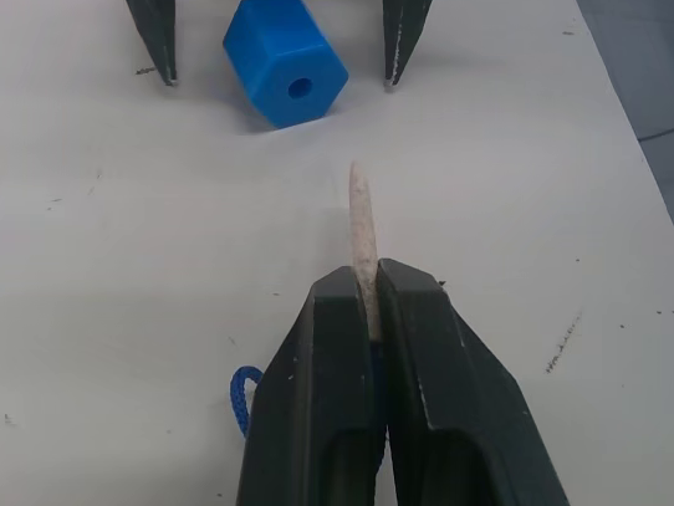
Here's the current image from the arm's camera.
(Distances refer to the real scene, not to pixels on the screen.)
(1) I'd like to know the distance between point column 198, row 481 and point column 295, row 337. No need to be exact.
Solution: It comes to 2 inches.
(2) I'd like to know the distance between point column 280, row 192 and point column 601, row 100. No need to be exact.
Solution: It comes to 5 inches.
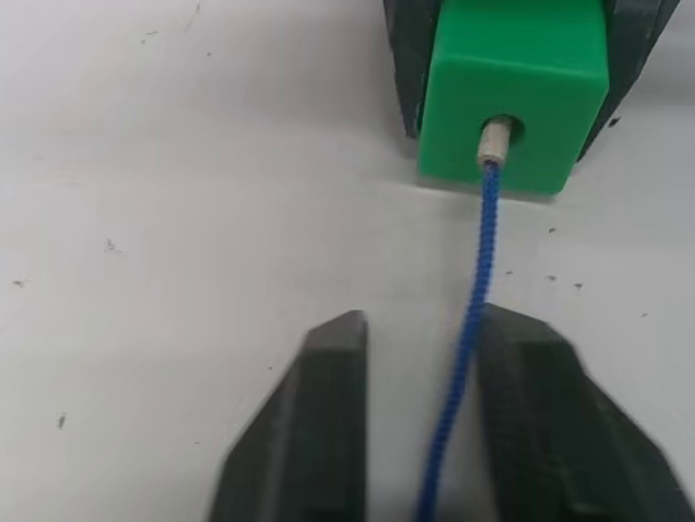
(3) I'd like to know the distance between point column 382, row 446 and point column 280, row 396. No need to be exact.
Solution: It comes to 1 inch.
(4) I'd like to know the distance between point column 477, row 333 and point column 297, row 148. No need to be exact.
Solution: It comes to 2 inches.
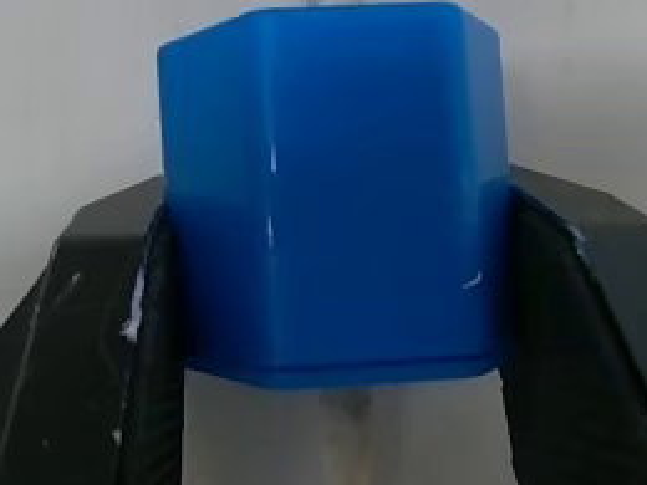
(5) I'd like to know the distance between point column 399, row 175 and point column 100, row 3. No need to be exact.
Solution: It comes to 2 inches.
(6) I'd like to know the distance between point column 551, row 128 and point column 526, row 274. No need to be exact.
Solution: It comes to 1 inch.
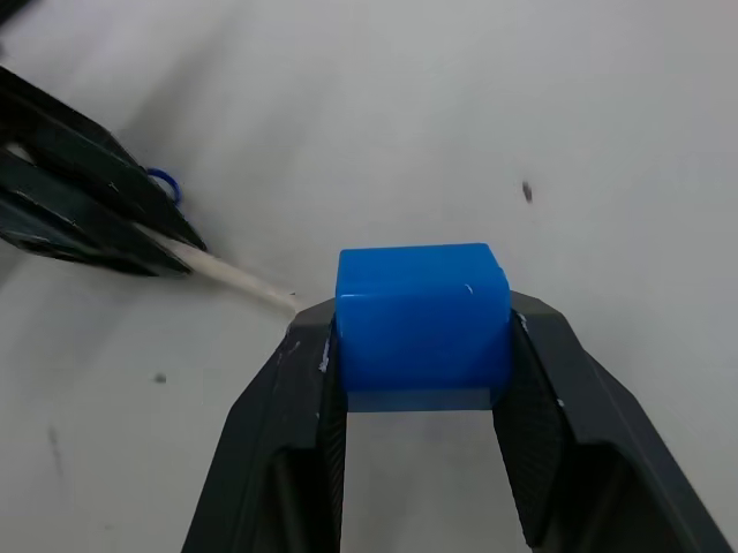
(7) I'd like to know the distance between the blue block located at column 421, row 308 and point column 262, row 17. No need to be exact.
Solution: It comes to 7 inches.
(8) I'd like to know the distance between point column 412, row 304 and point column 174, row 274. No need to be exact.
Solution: It comes to 4 inches.
